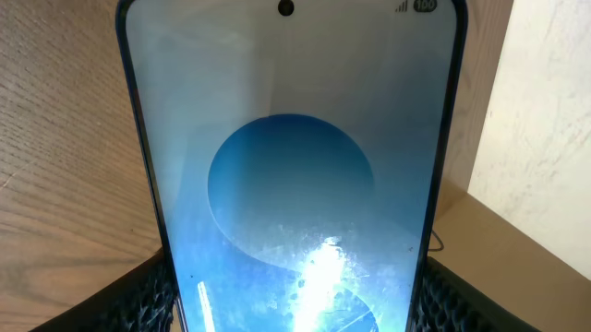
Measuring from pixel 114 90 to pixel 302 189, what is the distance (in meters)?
0.164

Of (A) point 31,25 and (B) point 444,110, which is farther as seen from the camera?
(A) point 31,25

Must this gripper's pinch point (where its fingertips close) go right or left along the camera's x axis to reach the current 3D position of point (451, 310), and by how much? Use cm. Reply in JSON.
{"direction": "right", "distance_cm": 3.9}

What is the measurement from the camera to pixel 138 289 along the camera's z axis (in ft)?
0.236

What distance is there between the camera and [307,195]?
7.9 centimetres

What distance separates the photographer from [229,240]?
0.276ft

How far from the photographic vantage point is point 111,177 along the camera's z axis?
21.9 centimetres

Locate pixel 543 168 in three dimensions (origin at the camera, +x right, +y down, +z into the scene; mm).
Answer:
(493, 4, 595)

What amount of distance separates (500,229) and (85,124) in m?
1.045

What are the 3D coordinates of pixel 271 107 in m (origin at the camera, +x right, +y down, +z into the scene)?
(-0.006, -0.014, 0.071)

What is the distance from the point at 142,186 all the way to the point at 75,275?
105 mm

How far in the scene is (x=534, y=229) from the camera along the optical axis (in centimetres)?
80.2

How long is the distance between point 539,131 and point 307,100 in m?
0.632

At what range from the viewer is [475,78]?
1.559 feet

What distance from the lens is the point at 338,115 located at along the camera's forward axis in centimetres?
7.2

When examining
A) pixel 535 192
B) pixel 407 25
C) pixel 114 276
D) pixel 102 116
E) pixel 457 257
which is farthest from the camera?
pixel 457 257

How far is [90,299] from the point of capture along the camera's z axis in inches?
2.51

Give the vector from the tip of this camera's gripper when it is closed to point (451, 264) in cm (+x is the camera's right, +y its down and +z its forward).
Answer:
(46.4, 26.2, 80.3)

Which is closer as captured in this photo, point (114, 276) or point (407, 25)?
point (407, 25)

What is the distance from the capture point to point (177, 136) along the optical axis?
7.4 cm

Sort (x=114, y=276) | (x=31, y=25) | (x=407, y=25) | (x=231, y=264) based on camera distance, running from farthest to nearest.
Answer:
(x=114, y=276)
(x=31, y=25)
(x=231, y=264)
(x=407, y=25)

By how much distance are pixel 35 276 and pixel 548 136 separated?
2.376ft

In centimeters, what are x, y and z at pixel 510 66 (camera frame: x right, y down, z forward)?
(34.2, -16.1, 47.7)

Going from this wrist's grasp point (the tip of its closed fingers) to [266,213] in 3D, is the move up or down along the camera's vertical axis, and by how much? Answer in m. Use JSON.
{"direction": "up", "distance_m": 0.021}

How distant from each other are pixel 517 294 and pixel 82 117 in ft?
3.380

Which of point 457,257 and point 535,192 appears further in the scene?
point 457,257

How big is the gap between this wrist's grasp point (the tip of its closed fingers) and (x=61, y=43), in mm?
168
